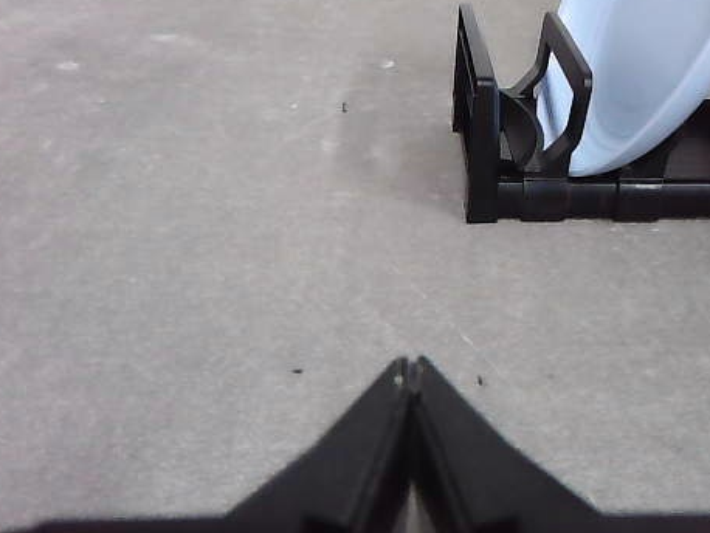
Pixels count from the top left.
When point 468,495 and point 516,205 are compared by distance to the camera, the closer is point 468,495.
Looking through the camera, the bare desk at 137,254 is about 35.0 cm away.
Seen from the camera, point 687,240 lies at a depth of 34.6 cm.
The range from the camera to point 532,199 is 35.6 cm.
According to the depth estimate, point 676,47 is 32.9 cm from the camera.
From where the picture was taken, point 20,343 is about 30.4 cm away.
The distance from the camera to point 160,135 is 45.0 cm.
